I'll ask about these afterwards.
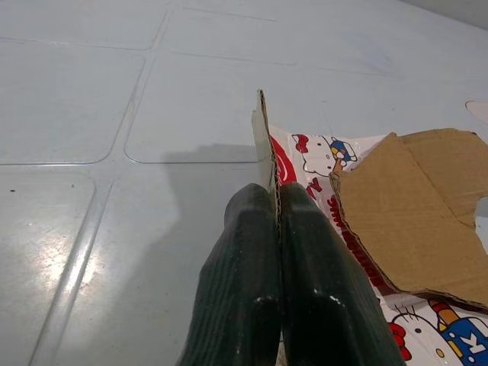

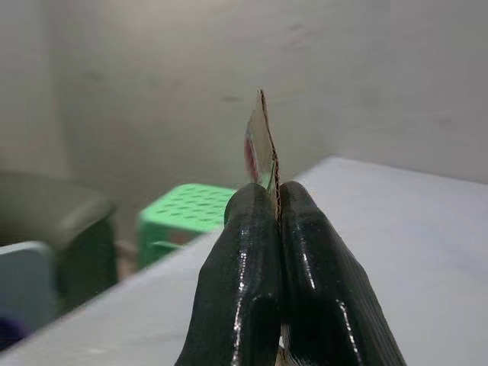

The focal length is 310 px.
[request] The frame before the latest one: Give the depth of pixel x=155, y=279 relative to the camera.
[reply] 10.5 cm
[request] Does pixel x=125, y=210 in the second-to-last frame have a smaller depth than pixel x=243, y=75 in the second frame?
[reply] yes
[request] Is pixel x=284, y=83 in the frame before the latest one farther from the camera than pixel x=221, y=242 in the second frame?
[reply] yes
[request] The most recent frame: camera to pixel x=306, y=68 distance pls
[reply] 84.4 cm
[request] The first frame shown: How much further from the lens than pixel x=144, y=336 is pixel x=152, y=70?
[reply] 10.4 cm
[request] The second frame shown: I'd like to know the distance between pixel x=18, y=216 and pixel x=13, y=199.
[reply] 9.1 cm
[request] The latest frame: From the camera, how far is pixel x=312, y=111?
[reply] 86.9 cm
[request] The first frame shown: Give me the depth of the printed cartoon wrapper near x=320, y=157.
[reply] 15.8 cm
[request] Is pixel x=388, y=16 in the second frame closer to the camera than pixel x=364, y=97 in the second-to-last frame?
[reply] no
